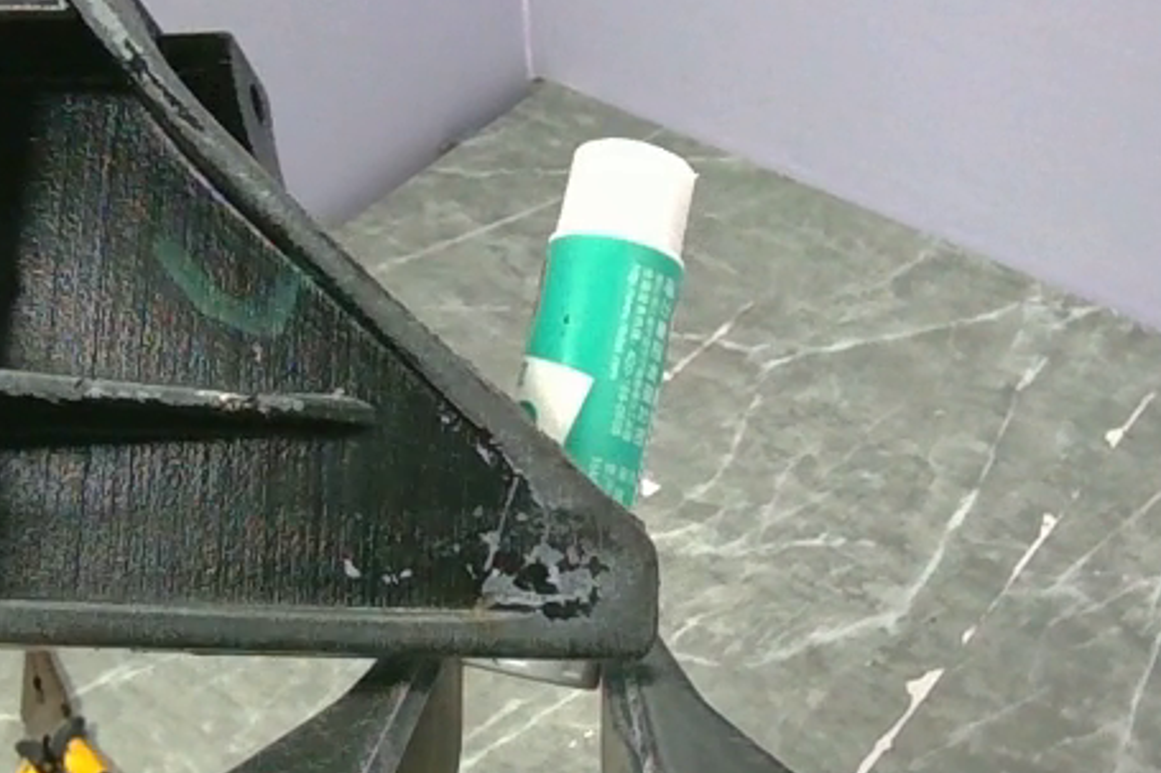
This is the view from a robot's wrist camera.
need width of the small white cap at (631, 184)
About 1.7 cm
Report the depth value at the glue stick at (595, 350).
About 14.5 cm
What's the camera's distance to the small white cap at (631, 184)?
About 15.0 cm
